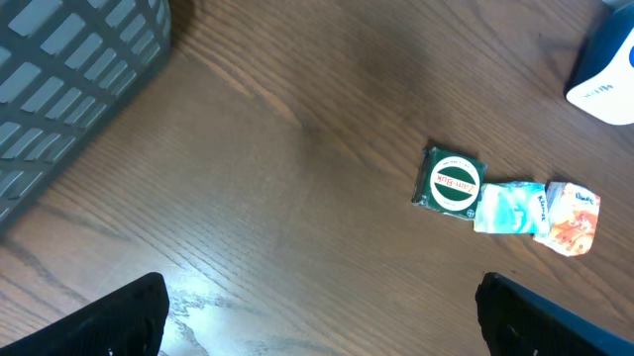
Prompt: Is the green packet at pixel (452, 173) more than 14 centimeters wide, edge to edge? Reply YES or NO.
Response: NO

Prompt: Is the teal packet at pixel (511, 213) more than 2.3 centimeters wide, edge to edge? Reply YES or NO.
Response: YES

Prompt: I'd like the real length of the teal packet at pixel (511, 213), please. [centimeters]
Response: 7.6 centimeters

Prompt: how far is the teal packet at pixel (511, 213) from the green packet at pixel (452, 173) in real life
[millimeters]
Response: 75 millimeters

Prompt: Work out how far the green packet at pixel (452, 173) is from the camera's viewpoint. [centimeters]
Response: 33.2 centimeters

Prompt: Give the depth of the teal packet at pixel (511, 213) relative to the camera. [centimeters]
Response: 33.2 centimeters

